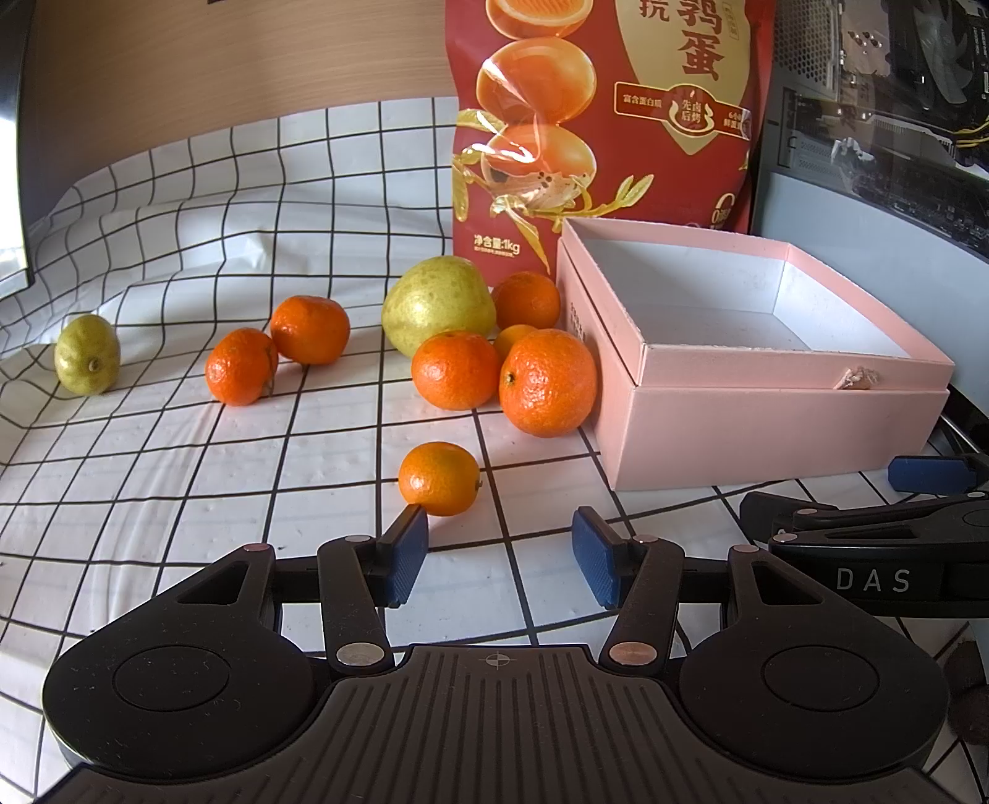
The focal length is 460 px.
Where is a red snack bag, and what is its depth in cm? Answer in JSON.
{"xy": [606, 124], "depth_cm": 27.7}
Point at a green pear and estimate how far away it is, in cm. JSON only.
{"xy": [437, 305], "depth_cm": 23.4}
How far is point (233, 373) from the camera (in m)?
0.214
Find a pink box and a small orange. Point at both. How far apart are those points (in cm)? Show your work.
Pink box: pixel (767, 427), depth ≈ 16.7 cm
Small orange: pixel (439, 478), depth ≈ 16.2 cm
Difference in the image plane ≈ 13.2 cm
Depth difference = 16.7 - 16.2 = 0.5 cm
Distance = sqrt(difference in the image plane^2 + depth difference^2) = sqrt(13.2^2 + 0.5^2) = 13.2 cm
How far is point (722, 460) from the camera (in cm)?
17.7
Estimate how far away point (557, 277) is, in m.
0.327
